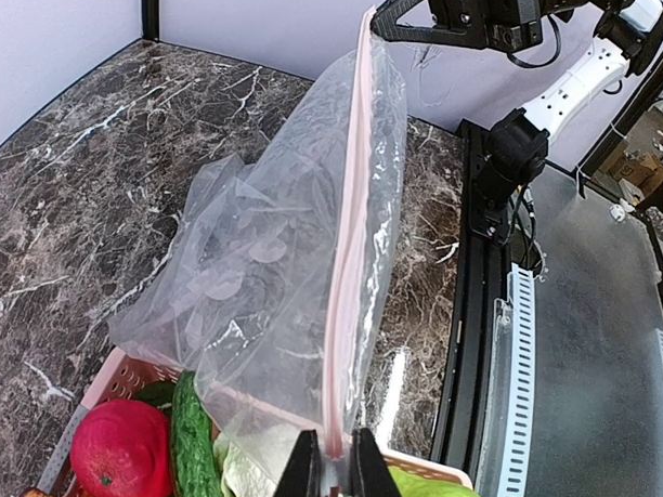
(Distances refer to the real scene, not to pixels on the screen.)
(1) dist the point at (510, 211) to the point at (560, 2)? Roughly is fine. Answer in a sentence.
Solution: Between the point at (510, 211) and the point at (560, 2), the distance is 39 cm.
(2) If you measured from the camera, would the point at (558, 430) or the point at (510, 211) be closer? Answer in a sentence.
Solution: Of the two, the point at (558, 430) and the point at (510, 211), the one nearest the camera is the point at (558, 430).
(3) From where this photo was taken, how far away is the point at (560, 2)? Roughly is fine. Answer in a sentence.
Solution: The point at (560, 2) appears at a camera distance of 20 cm.
